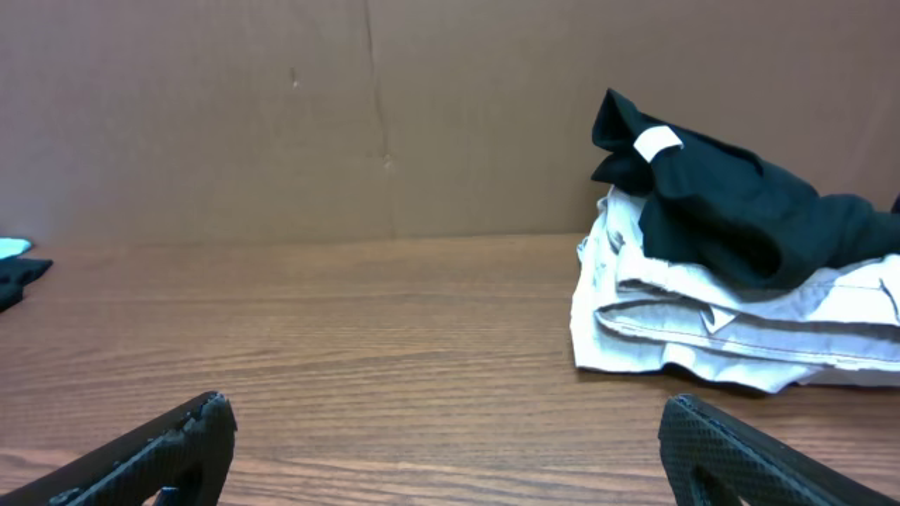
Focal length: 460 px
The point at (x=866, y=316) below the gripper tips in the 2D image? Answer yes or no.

no

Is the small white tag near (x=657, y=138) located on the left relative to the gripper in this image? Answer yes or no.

no

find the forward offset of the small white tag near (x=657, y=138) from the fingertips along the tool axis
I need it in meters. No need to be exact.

0.30

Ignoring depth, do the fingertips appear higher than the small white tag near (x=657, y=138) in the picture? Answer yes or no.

no

